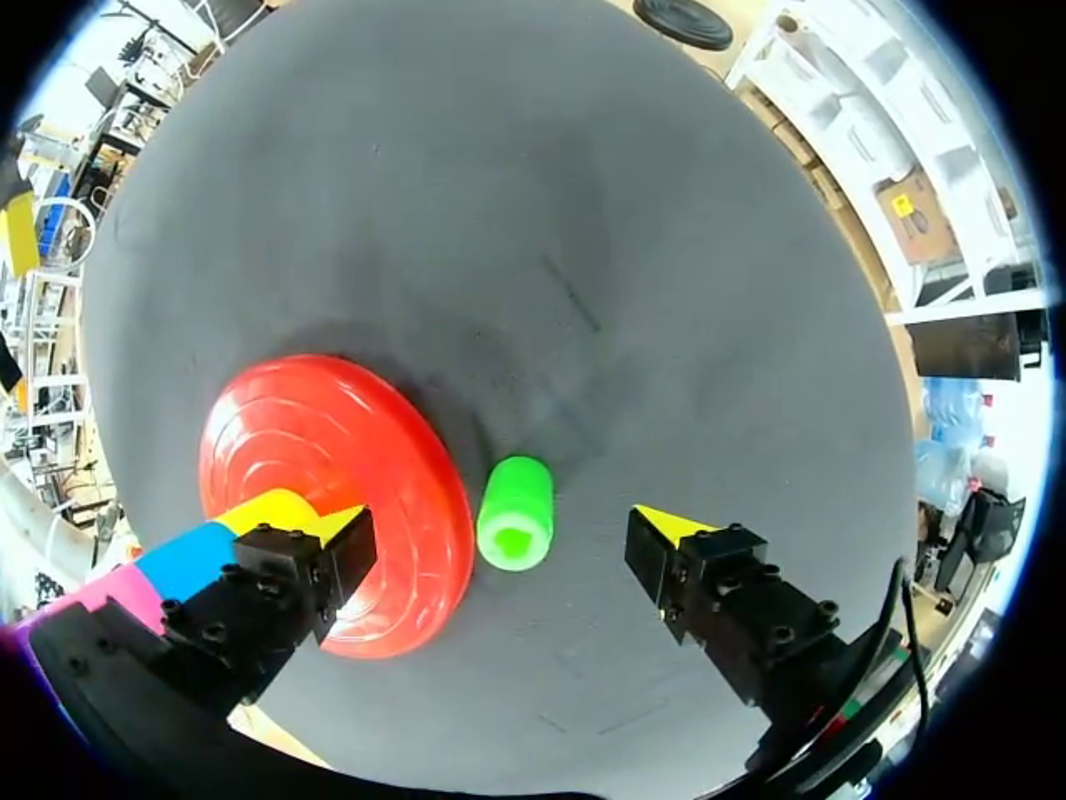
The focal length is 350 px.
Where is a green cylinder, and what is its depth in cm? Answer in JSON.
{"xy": [517, 529], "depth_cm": 9.9}
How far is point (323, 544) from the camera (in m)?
0.07
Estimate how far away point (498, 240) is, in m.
0.14
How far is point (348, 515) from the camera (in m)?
0.10
